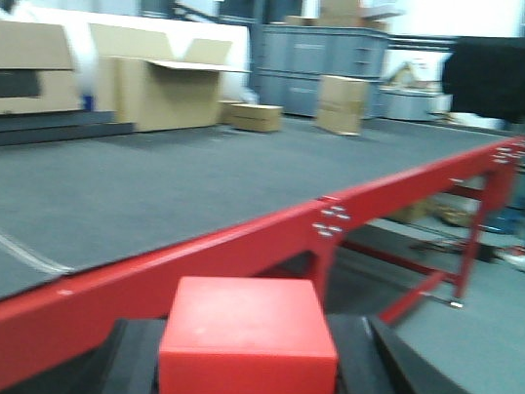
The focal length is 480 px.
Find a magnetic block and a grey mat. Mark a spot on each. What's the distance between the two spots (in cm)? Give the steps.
Magnetic block: at (247, 375), depth ~ 9.3 cm
Grey mat: at (123, 196), depth ~ 101.8 cm
Gap in the image plane ~ 25.9 cm
Depth gap = 101.8 - 9.3 = 92.5 cm
Straight-line distance = sqrt(gap in the image plane**2 + depth gap**2) = sqrt(25.9**2 + 92.5**2) = 96.1 cm
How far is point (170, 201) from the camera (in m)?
1.007
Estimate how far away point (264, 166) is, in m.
1.358
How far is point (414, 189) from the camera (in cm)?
138.3
